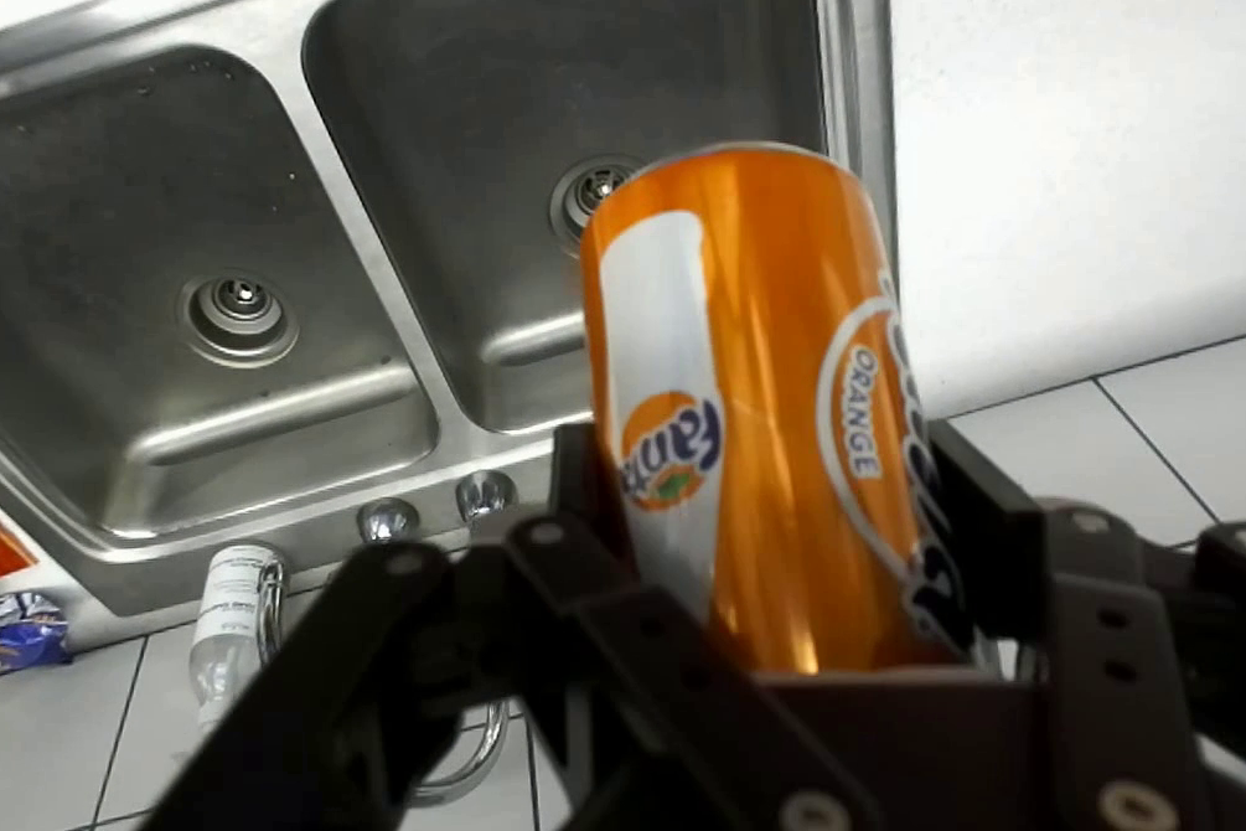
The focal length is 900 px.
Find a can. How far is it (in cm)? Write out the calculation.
Position in the image: (754, 388)
Opposite edges: (606, 455), (914, 384)
Apparent size = sqrt((914 - 606)^2 + (455 - 384)^2) = 316 px
Actual size ≈ 5.1 cm
Depth = focal length * actual size / apparent size = 900 * 5.1 / 316 = 14.5 cm
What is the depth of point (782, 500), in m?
0.13
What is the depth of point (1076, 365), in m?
0.90
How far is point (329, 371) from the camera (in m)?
0.93
